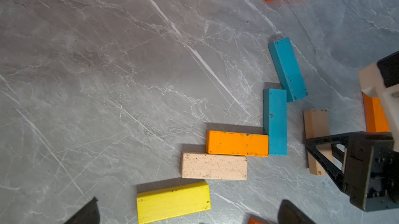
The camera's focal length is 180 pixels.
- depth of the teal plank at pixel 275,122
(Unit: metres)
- 0.259 m from the camera.
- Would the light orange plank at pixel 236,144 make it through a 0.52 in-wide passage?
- Nope
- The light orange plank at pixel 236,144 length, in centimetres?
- My estimate is 8.9 cm.
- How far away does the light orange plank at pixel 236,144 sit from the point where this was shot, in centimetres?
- I'd estimate 24.3 cm.
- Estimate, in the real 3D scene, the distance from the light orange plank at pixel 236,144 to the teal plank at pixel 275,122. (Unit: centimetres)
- Close to 6.6 cm.
